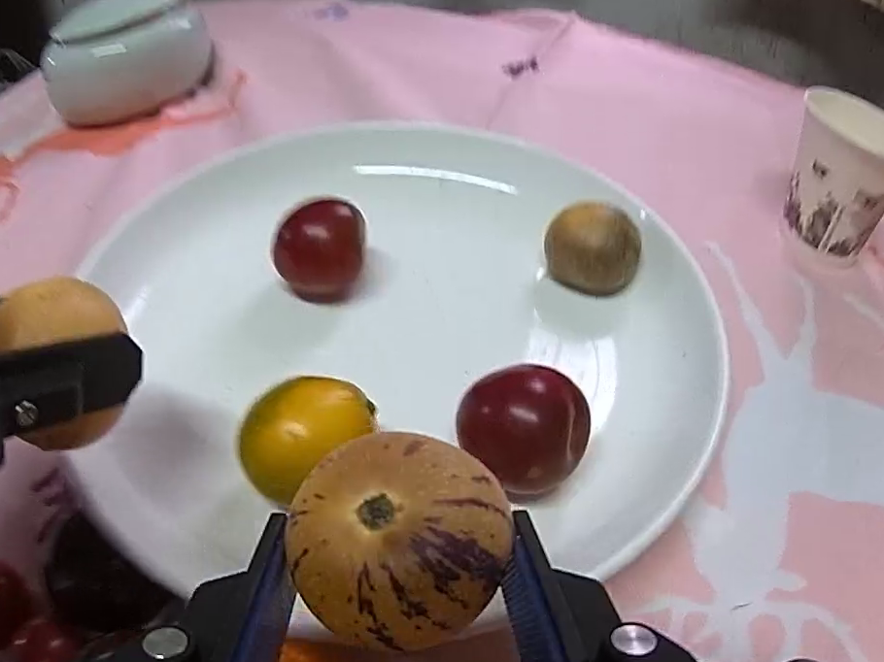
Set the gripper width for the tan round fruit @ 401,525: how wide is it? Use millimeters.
39 millimeters

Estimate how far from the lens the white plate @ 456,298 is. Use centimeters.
25.0 centimeters

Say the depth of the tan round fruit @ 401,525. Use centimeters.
9.6 centimeters

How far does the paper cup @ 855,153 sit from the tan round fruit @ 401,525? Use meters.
0.281 meters

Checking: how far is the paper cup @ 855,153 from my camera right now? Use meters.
0.212 meters

